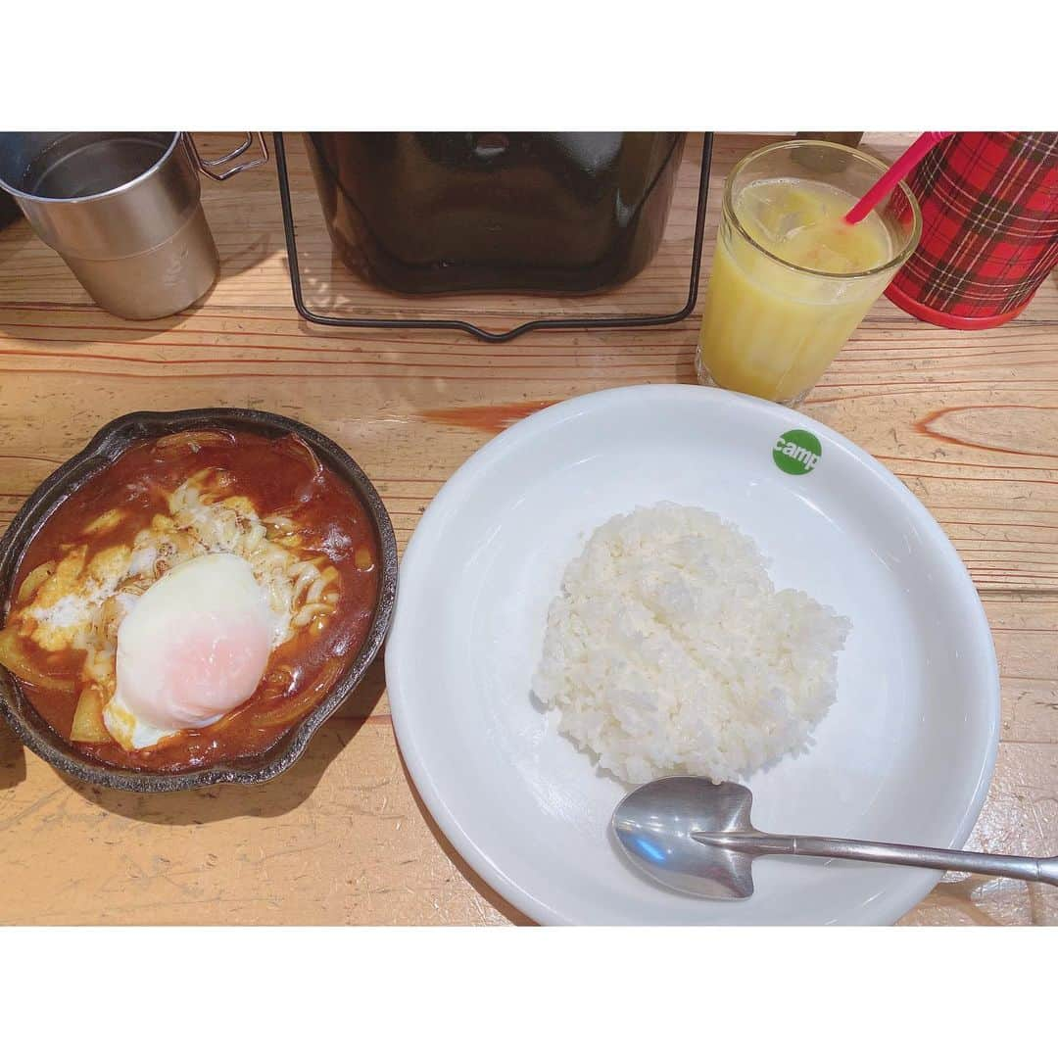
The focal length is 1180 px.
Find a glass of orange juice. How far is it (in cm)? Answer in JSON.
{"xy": [796, 266], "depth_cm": 45.9}
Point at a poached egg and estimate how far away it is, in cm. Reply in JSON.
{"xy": [189, 650], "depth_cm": 41.9}
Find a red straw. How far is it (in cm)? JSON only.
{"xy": [894, 174], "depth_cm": 45.6}
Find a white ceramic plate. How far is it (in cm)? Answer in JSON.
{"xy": [809, 543], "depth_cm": 48.7}
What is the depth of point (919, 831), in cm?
42.1
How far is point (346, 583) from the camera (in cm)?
44.3
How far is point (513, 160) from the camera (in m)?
0.489
